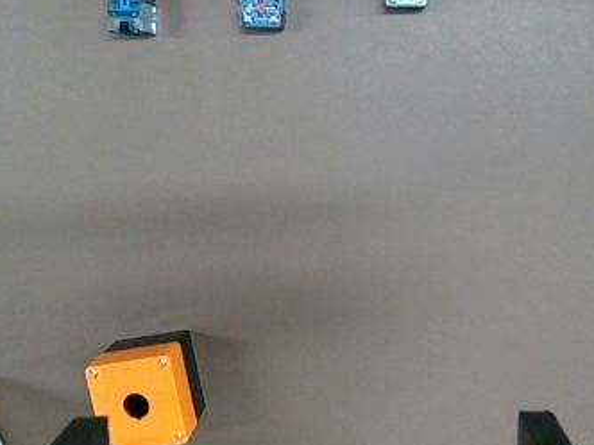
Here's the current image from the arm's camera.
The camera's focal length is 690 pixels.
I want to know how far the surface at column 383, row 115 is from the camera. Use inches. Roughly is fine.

~23 in

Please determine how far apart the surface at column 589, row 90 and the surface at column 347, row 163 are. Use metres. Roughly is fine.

~0.22 m

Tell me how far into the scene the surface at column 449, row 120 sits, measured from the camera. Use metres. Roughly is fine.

~0.58 m

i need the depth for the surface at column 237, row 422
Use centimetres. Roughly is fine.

~66 cm

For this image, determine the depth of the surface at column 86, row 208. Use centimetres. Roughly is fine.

~63 cm

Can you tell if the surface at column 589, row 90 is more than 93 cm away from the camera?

no

